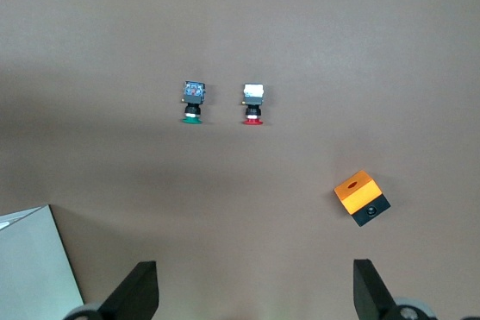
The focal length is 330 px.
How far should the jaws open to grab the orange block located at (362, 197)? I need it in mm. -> 75 millimetres
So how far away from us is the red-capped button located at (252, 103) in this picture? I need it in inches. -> 24.8 inches
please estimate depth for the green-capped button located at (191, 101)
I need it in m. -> 0.622 metres
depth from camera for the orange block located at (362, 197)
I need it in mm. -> 618 millimetres
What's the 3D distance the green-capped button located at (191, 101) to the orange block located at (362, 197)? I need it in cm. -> 36.5 centimetres
